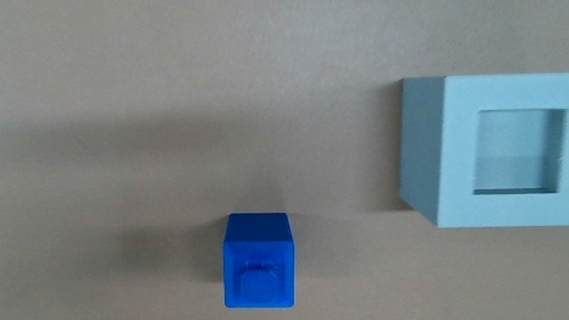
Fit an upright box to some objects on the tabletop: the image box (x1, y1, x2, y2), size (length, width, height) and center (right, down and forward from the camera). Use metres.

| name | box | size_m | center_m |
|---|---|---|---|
| blue block | [223, 214, 294, 308] | [0.045, 0.044, 0.078] | [-0.018, 0.065, 0.326] |

